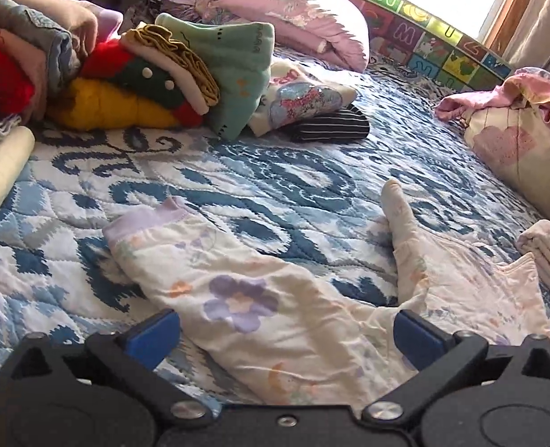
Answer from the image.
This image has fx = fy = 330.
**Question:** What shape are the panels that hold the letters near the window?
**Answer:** Roughly square.

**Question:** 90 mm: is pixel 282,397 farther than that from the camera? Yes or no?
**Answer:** yes

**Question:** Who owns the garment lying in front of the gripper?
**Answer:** The photo cannot show that.

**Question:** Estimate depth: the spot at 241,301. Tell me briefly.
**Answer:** 241 mm or so.

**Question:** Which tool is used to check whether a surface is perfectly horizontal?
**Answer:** A spirit level.

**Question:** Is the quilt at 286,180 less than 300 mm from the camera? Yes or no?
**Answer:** no

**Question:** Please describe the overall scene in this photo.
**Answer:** A pale garment with a flower print lies spread on a blue and white patterned bed cover, with a black gripper with blue pads in the foreground. Stacks of folded clothes in several colours sit behind it on the left, and pink bedding is visible farther back. A strip of colourful letter panels runs beneath a window at the upper right.

